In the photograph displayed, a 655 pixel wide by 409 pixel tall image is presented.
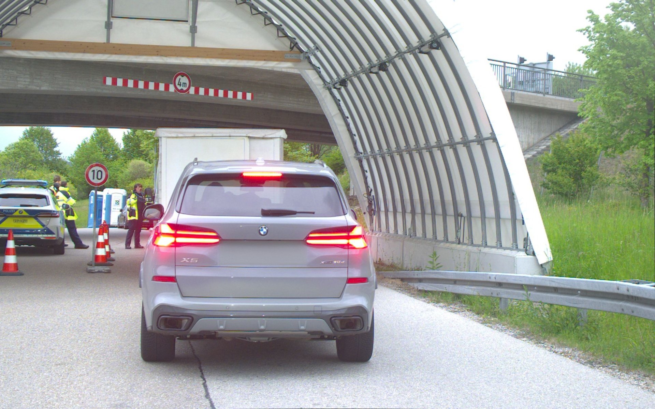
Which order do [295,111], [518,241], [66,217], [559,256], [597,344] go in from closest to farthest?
[597,344], [559,256], [518,241], [66,217], [295,111]

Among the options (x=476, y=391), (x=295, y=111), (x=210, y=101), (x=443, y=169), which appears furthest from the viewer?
(x=295, y=111)

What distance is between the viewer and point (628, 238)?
18.4 metres

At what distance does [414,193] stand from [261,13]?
5.84 m

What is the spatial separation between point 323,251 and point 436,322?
4508 mm

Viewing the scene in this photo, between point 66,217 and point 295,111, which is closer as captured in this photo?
point 66,217

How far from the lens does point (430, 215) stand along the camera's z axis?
23817 mm

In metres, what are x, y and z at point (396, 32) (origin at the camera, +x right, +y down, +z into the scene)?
(1.26, -2.97, 20.74)

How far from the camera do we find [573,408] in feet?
27.3

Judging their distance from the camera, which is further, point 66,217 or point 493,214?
point 66,217

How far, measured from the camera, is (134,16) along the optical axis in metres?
26.4

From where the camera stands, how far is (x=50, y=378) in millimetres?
9110

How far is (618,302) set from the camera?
36.1ft

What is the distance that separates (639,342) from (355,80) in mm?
14126

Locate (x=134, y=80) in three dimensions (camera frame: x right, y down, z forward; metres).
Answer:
(-6.31, -3.95, 38.62)

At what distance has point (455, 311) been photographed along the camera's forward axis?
15.0 metres

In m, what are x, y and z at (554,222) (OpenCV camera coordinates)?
(4.20, 0.41, 21.36)

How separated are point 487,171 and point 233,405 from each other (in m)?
12.0

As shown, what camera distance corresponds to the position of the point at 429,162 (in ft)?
74.8

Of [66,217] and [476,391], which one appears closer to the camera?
[476,391]

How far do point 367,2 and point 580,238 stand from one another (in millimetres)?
5975

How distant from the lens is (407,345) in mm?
11547

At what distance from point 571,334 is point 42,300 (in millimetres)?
6986
